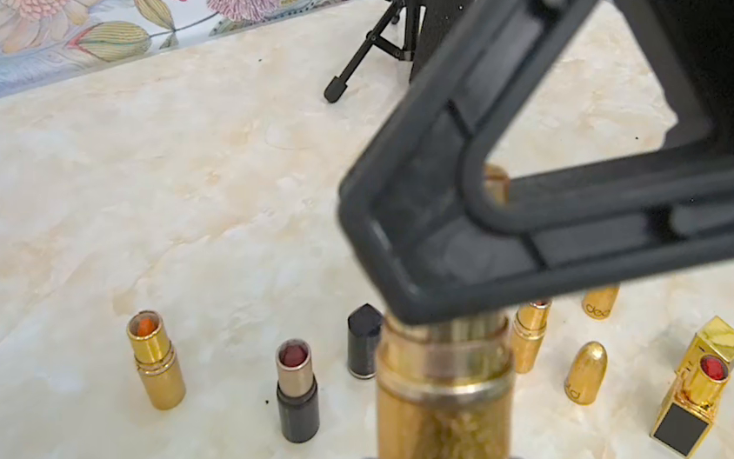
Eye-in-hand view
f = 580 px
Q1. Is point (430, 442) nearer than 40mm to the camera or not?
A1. No.

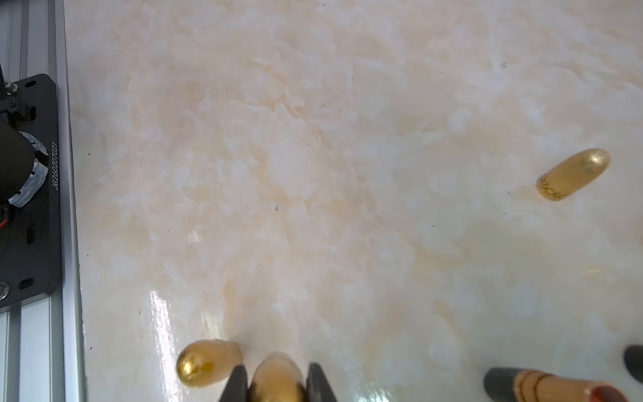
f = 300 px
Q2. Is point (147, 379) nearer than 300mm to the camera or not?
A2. Yes.

